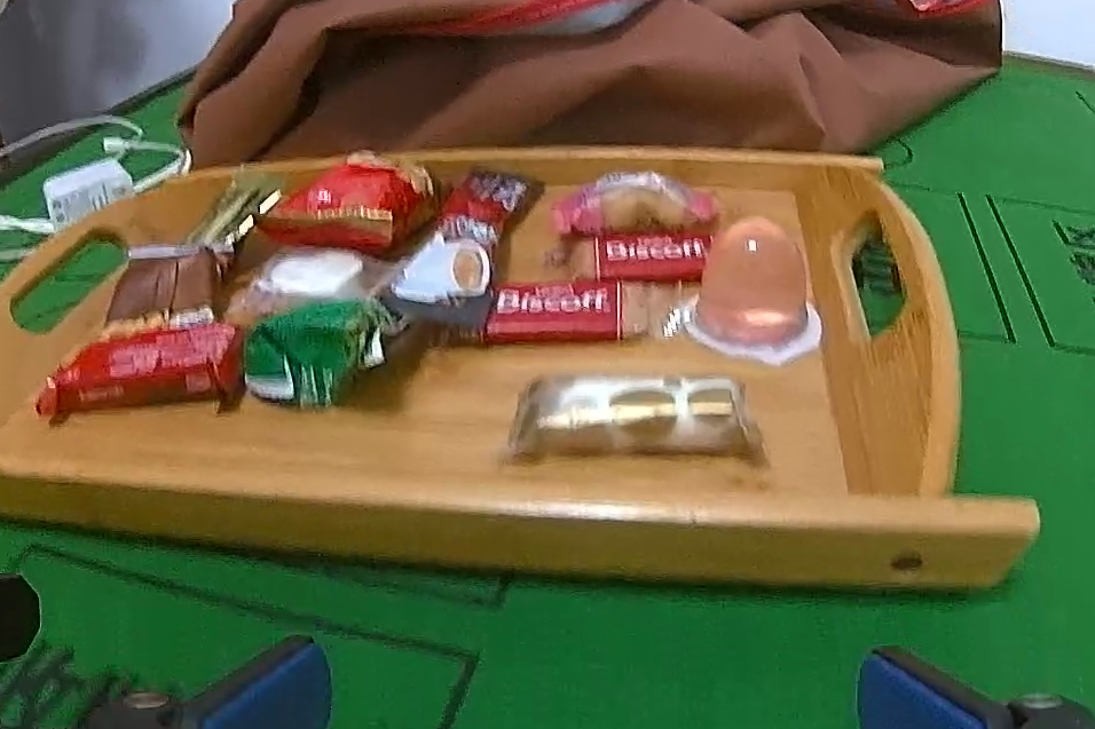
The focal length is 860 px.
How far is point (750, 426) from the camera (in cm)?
22.9
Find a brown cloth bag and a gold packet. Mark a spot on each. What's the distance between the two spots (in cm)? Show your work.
Brown cloth bag: pixel (470, 29), depth ~ 36.8 cm
Gold packet: pixel (565, 417), depth ~ 22.8 cm
Difference in the image plane ~ 19.5 cm
Depth difference = 36.8 - 22.8 = 14.0 cm
Total distance = sqrt(difference in the image plane**2 + depth difference**2) = sqrt(19.5**2 + 14.0**2) = 24.0 cm
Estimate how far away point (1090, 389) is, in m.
0.270
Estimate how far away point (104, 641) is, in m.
0.199
